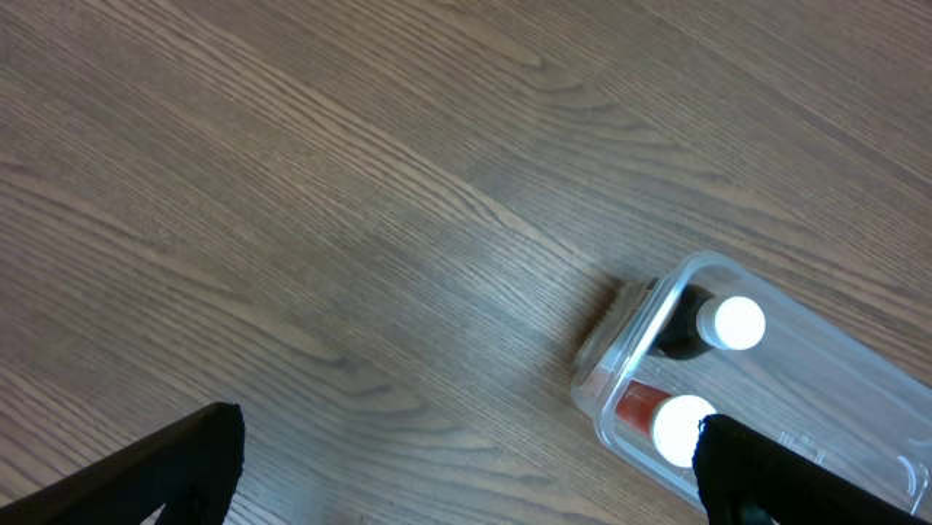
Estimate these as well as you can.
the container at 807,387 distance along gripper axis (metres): 0.228
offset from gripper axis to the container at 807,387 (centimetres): 27.6 right; 18.5 down
